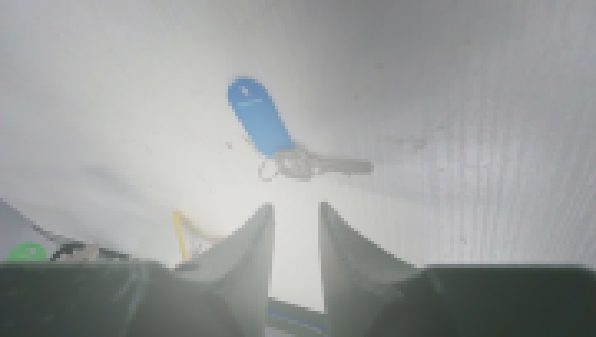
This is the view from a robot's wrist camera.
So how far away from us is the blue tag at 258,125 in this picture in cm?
Close to 15.6 centimetres.
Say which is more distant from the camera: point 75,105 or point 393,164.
Point 75,105 is the farther one.
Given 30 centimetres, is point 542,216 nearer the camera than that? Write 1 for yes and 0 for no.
1
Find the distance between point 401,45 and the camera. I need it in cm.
Point 401,45 sits about 10.4 centimetres away.
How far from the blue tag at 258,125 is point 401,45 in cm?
Around 7.9 centimetres, point to point.
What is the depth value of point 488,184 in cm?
Roughly 13.1 centimetres.
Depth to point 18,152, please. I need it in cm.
Roughly 32.7 centimetres from the viewpoint.
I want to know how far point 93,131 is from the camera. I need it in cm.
Close to 22.9 centimetres.
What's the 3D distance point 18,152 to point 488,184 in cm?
Straight line: 43.4 centimetres.
